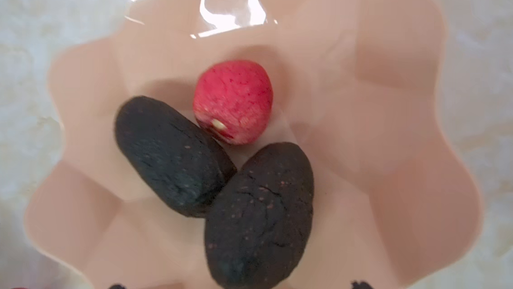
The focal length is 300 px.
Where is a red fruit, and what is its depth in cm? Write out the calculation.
Position in the image: (234, 88)
Opposite edges: (194, 95), (271, 107)
Apparent size = √((271 − 194)² + (107 − 95)²) = 78 px
True size ≈ 4.9 cm
Distance from the camera = focal length × true size / apparent size = 300 × 4.9 / 78 = 18.8 cm
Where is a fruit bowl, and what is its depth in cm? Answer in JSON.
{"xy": [345, 45], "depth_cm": 19.0}
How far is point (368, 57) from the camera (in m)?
0.18
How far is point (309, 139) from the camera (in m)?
0.21
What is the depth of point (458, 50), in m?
0.21
